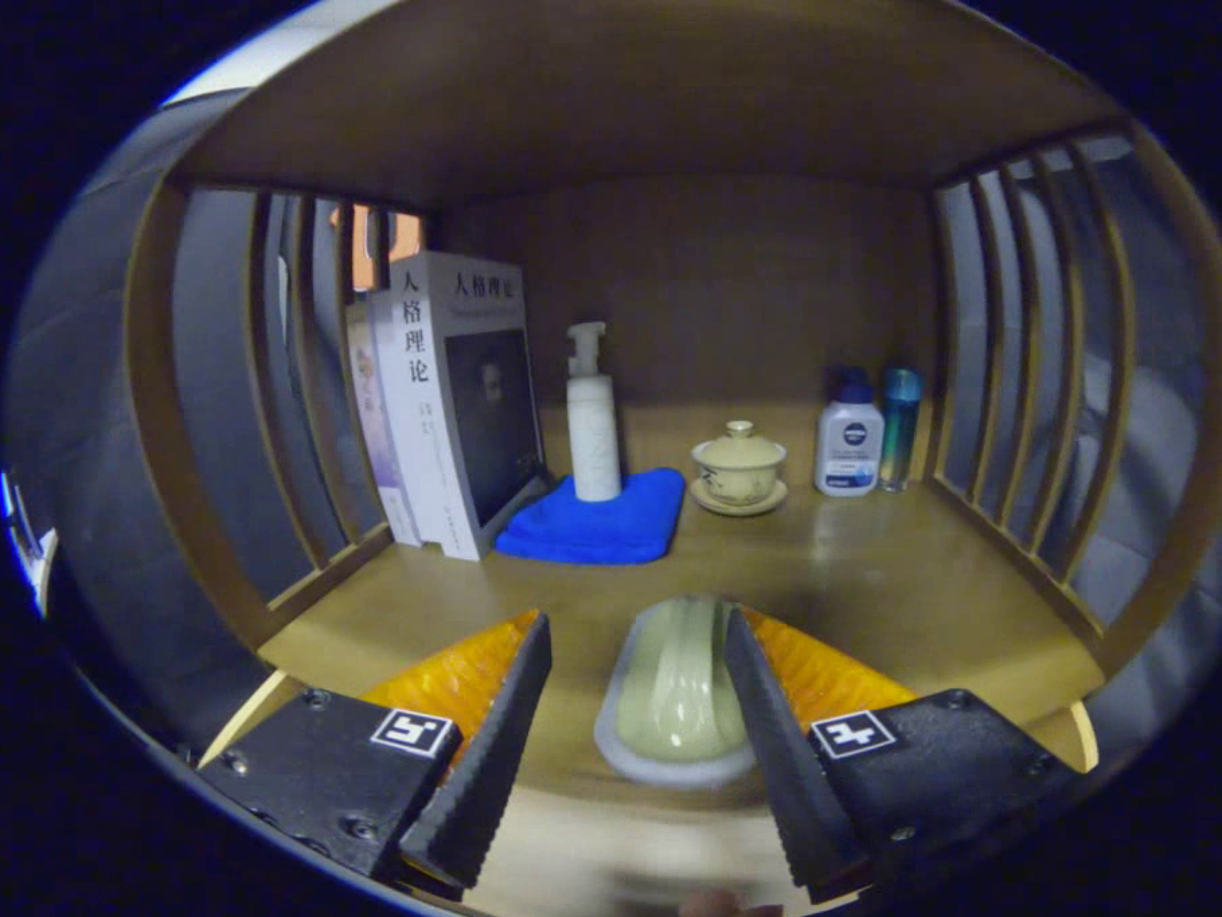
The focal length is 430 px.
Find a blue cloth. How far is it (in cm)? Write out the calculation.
Position in the image: (590, 533)
Edge pixels: (506, 528), (678, 513)
Apparent size = √((678 - 506)² + (528 - 513)²) = 173 px
Real size ≈ 14.0 cm
Depth = focal length · real size / apparent size = 430 · 14.0 / 173 = 34.8 cm
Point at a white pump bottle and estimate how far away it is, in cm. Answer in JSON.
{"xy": [590, 385], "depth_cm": 38.3}
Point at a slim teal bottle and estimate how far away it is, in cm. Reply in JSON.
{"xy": [901, 385], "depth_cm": 36.2}
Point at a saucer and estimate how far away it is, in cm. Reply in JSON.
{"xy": [698, 486], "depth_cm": 40.8}
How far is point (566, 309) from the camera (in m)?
0.404
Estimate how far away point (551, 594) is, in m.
0.270
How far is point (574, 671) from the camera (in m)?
0.197
